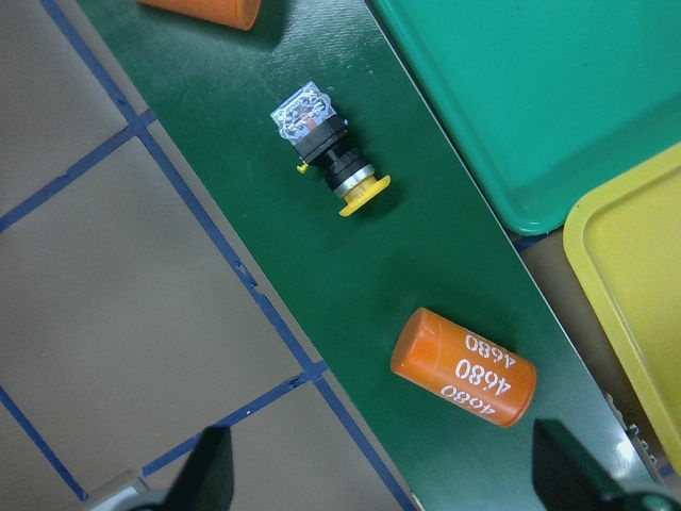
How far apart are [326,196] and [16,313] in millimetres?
300

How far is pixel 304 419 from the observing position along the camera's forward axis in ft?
1.388

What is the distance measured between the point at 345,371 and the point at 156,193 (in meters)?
0.205

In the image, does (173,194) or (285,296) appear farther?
(173,194)

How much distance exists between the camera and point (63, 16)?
0.372 metres

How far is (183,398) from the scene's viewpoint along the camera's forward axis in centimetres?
42.6

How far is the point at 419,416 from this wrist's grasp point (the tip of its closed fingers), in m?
0.195

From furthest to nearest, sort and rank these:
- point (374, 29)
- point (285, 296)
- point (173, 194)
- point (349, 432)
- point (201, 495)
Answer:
1. point (349, 432)
2. point (173, 194)
3. point (285, 296)
4. point (374, 29)
5. point (201, 495)

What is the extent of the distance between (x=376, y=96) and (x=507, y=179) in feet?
0.438

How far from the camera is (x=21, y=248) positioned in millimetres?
410

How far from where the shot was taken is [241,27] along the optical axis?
290mm

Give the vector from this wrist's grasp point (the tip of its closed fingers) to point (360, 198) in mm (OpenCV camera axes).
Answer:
(-1, -91, 133)

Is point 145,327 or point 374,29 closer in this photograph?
point 374,29

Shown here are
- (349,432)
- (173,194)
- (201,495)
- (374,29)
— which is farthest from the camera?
(349,432)

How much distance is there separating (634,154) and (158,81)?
0.331 m

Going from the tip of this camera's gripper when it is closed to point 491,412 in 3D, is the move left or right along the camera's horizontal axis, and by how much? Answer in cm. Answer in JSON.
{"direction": "right", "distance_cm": 8.0}

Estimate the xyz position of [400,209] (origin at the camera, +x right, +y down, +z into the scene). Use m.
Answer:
(0.037, -0.030, 0.318)

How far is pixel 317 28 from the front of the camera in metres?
0.301

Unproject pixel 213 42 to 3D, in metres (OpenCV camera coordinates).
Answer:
(-0.080, -0.132, 0.305)

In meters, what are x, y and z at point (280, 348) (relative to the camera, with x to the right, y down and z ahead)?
(-0.052, 0.077, 0.412)

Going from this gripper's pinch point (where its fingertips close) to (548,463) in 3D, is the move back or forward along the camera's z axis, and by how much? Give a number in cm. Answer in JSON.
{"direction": "back", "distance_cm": 2.6}

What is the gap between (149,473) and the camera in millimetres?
441

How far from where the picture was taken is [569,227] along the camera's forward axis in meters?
0.355

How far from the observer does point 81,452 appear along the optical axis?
0.442 meters

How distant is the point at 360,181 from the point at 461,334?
0.374ft

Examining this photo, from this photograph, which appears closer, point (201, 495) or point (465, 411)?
point (201, 495)

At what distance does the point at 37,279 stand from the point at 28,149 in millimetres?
107
